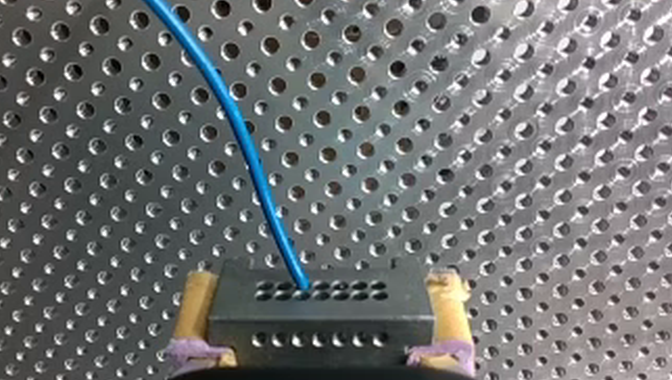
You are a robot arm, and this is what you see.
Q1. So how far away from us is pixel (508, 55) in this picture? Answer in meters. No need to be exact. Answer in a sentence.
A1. The depth is 0.31 m.

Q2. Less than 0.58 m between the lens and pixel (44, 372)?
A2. yes

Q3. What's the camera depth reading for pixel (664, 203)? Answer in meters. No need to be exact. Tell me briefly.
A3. Roughly 0.34 m from the viewpoint.

